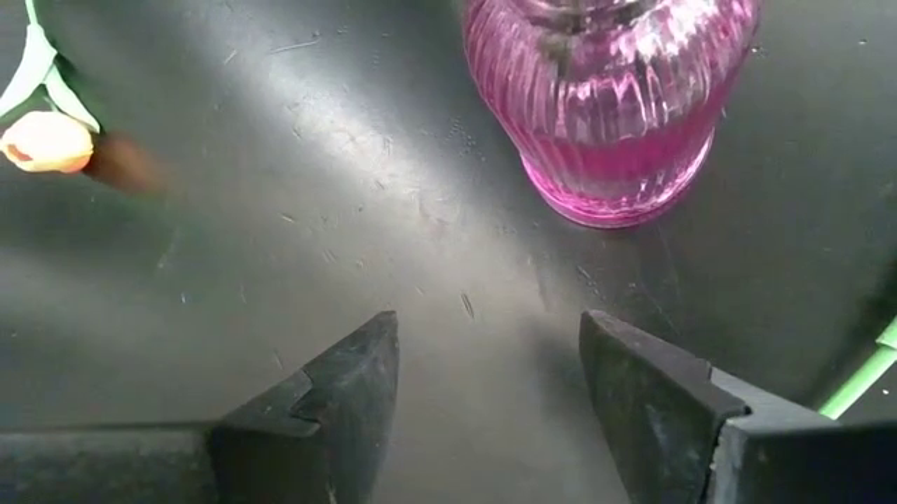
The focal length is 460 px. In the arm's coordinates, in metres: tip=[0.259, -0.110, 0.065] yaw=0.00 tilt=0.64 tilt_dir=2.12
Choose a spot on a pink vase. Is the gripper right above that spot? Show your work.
Pink vase: pixel (608, 107)
Where the gripper would land: (553, 332)
Gap right in the picture ≈ 0.028 m
Gap up in the picture ≈ 0.042 m
Picture right, in the arm's axes = (cos(yaw), sin(yaw)) = (cos(0.00), sin(0.00)) = (1.000, 0.000)
Picture up, in the arm's axes = (-sin(yaw), cos(yaw)) = (0.000, 1.000)
Move = gap right × picture right + gap up × picture up = 0.028 × (1.000, 0.000) + 0.042 × (0.000, 1.000) = (0.028, 0.042) m
Goal = tip + move = (0.259, -0.110) + (0.028, 0.042) = (0.287, -0.068) m
Distance to move = √(0.028² + 0.042²) = 0.050 m
Lined up (within 0.02 m)? 0.050 ≥ 0.02, so no
